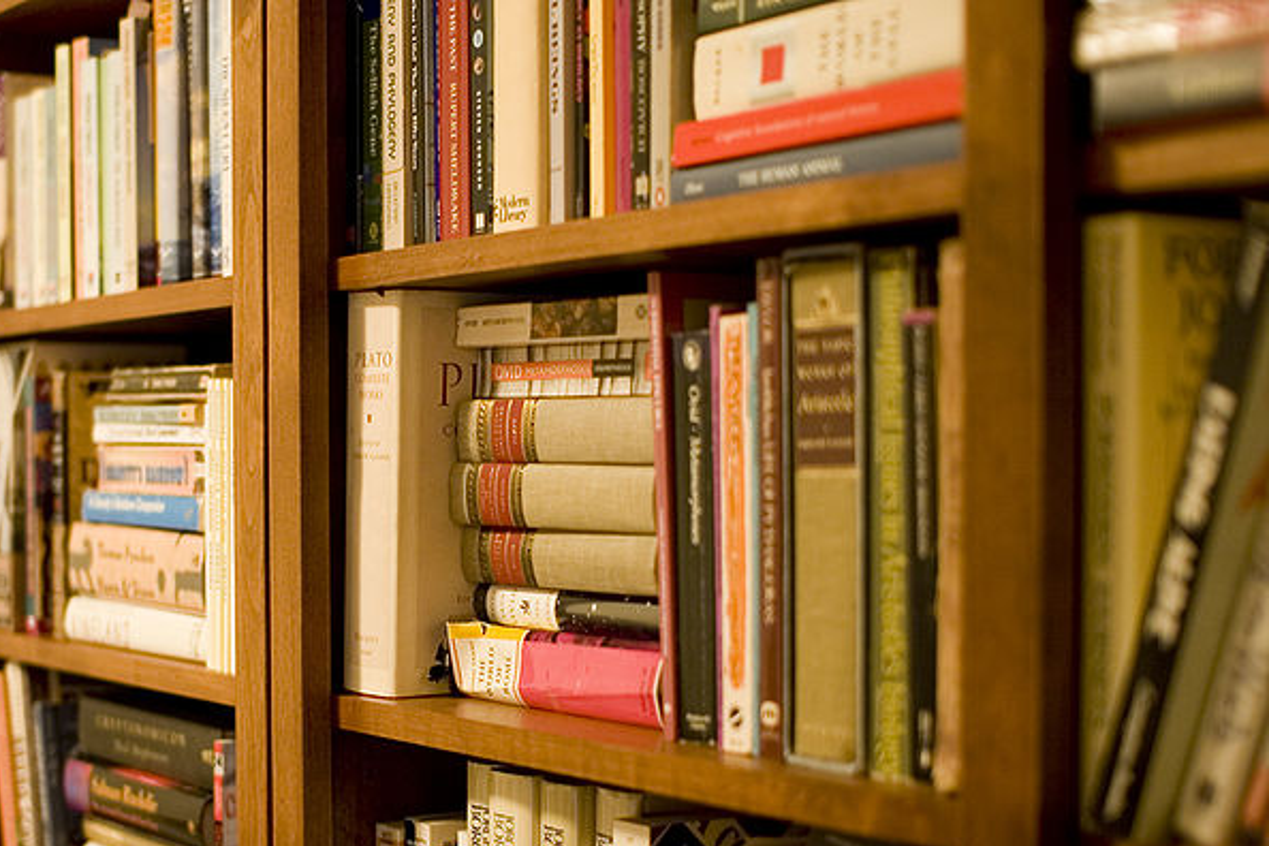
Prompt: How far into the scene is the red book seen at (823, 118), counting from the camera? Roughly is fine.
Response: ~4 feet

